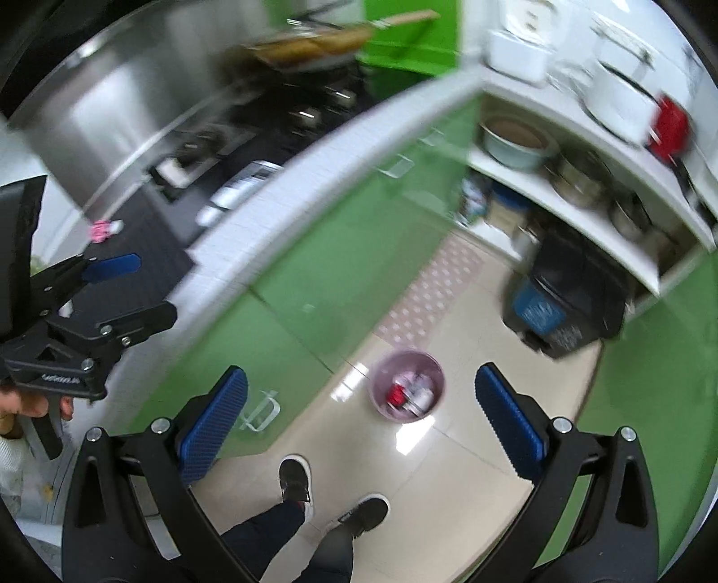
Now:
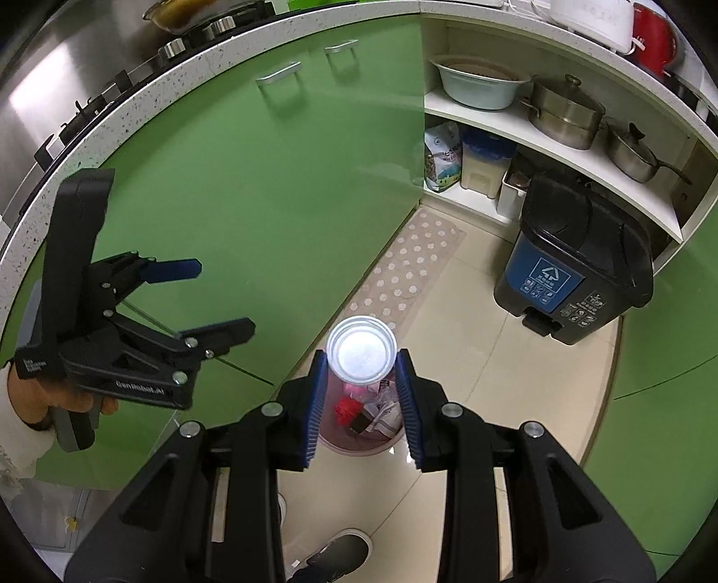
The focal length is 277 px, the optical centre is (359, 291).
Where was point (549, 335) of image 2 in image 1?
[541, 352]
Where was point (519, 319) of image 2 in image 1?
[520, 338]
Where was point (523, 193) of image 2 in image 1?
[535, 241]
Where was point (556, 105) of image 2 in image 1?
[572, 176]
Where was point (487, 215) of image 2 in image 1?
[504, 250]
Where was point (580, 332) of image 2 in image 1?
[565, 353]
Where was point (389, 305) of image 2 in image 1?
[421, 316]
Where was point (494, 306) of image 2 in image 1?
[502, 325]
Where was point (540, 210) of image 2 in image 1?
[544, 260]
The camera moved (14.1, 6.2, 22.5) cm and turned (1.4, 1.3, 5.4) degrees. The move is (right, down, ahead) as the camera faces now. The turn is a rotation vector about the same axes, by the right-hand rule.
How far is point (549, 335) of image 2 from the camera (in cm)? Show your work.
Match in image 1: (541, 352)
Lens distortion: too large to triangulate
Depth ≈ 73.3 cm
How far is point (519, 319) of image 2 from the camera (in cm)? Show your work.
Match in image 1: (520, 338)
Lens distortion: too large to triangulate
Depth ≈ 77.7 cm
